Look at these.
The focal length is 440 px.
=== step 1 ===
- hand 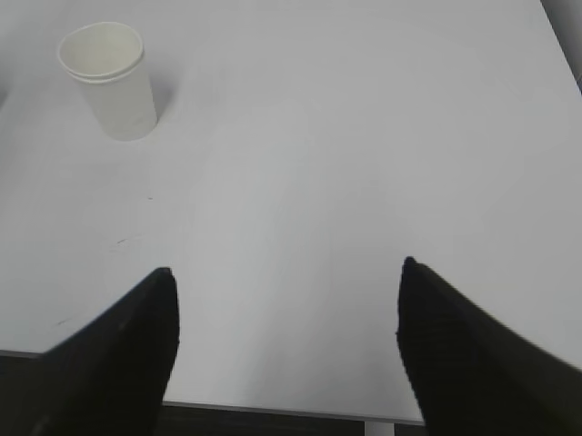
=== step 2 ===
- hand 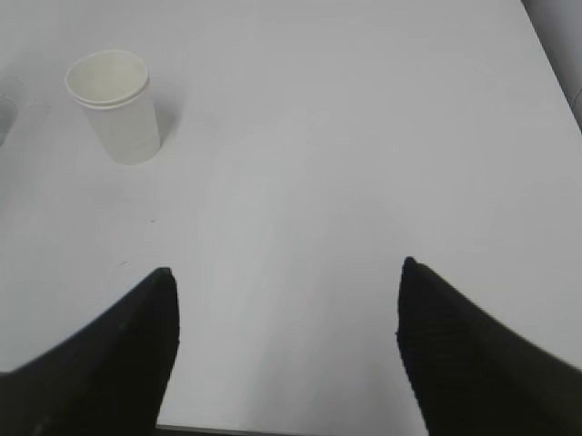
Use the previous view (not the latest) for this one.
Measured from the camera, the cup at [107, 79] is 15 in away.
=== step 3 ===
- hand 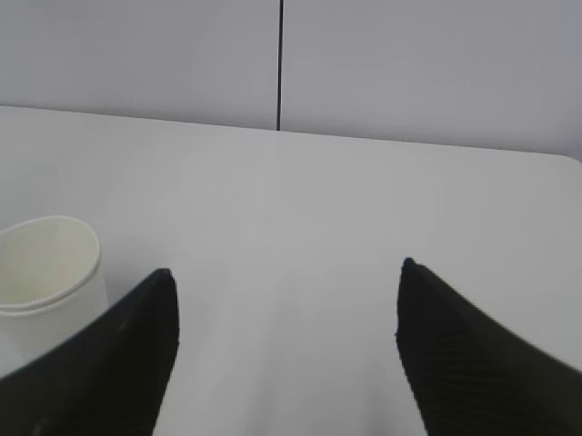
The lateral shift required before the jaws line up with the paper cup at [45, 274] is 6 in left.
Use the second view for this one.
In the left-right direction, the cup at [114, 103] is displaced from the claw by 6 in left.
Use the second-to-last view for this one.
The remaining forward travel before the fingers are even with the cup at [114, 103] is 11 in.
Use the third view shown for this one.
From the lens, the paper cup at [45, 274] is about 12 in away.
